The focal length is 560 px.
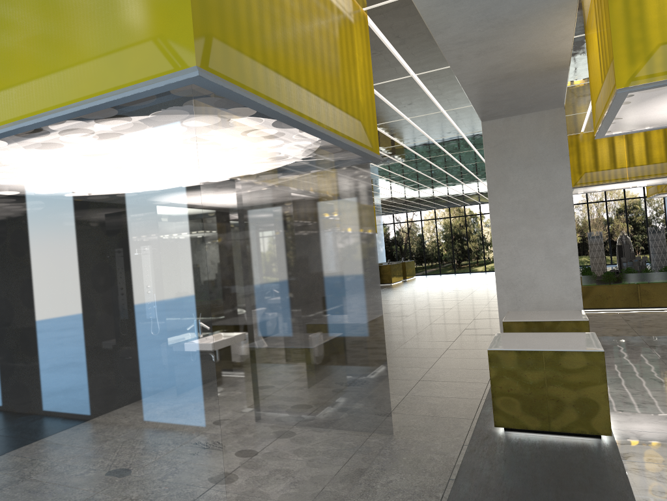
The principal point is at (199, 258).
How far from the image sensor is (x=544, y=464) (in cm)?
638

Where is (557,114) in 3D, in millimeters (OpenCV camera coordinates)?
(7795, -3130, 12058)

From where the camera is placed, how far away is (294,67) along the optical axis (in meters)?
5.31

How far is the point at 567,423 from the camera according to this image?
7.07 meters

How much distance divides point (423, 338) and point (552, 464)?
9.81 metres

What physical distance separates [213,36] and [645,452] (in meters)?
6.86

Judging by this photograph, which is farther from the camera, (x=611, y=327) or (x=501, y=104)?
(x=611, y=327)

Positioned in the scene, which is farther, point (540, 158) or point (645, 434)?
point (540, 158)

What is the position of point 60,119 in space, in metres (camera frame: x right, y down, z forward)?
(-1.11, -1.13, 4.50)

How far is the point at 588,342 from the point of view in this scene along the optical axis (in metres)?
7.38

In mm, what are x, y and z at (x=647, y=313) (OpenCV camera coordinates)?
(13865, 1679, 17160)

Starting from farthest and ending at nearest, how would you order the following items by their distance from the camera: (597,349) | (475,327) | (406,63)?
1. (475,327)
2. (406,63)
3. (597,349)

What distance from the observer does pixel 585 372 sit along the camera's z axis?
6.94 m

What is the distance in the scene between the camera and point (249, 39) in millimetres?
4518

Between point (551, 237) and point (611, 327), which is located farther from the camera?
point (611, 327)

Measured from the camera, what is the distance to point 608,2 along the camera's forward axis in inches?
246

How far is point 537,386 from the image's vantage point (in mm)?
7221

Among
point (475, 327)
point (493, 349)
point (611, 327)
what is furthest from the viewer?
point (475, 327)

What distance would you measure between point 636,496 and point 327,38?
563 centimetres

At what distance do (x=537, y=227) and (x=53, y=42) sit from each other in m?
11.8

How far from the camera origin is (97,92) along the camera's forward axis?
424 cm

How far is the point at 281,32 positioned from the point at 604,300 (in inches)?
736

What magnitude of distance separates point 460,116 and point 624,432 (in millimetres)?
9502
